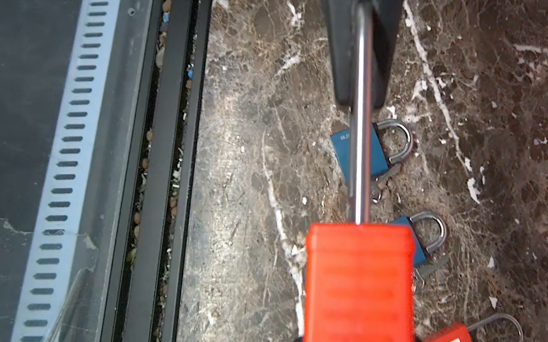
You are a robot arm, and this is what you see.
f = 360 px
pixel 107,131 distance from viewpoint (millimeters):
366
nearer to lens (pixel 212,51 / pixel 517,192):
pixel 517,192
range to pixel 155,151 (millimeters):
356
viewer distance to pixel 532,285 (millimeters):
264
